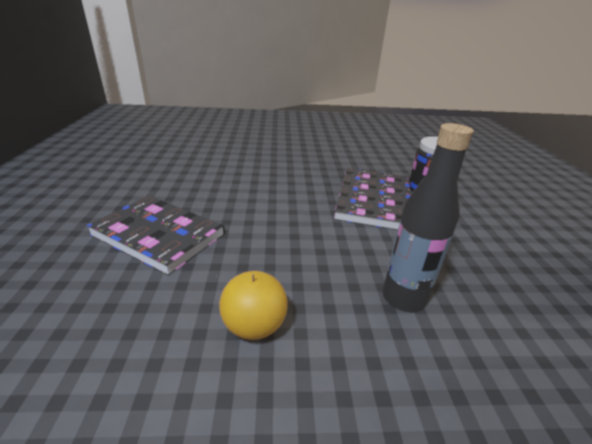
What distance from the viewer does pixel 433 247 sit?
377mm

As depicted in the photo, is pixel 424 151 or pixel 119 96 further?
pixel 119 96

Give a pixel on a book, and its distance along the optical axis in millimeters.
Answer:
(157, 233), 521 millimeters

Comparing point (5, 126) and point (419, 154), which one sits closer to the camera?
point (419, 154)

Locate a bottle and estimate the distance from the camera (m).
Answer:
(427, 224), 0.364 m

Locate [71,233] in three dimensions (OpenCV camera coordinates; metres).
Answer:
(-0.359, 0.019, 0.541)

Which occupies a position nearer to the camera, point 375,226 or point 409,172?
point 375,226

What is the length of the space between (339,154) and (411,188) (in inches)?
9.25

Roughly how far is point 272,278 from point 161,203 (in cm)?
31.4

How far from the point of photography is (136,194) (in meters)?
0.654

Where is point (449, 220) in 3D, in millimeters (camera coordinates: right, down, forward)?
(163, -1, 360)

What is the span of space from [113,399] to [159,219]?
291mm

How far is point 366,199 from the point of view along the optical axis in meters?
0.647

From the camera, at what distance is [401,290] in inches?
16.61

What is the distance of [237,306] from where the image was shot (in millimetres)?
352

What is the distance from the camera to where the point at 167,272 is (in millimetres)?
470

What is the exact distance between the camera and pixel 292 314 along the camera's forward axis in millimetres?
424

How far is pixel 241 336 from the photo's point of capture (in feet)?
1.195

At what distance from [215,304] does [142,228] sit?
7.66 inches
